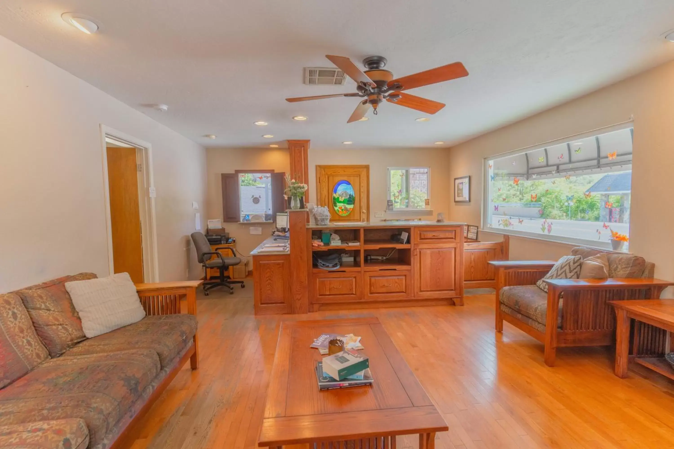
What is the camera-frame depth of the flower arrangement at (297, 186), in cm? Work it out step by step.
Opposite edges: (285, 188), (308, 188)
True span parallel to the image plane: about 27.9 cm
Span in pixels = 308 - 285 = 23 px
Focal length: about 300 px
Distance from the camera = focal length * true span / span in pixels = 300 * 27.9 / 23 = 363.9 cm
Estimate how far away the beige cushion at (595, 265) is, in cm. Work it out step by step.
Opposite edges: (581, 267), (609, 267)
True span parallel to the image plane: about 23.6 cm
Span in pixels = 609 - 581 = 28 px
Distance from the camera = focal length * true span / span in pixels = 300 * 23.6 / 28 = 252.9 cm
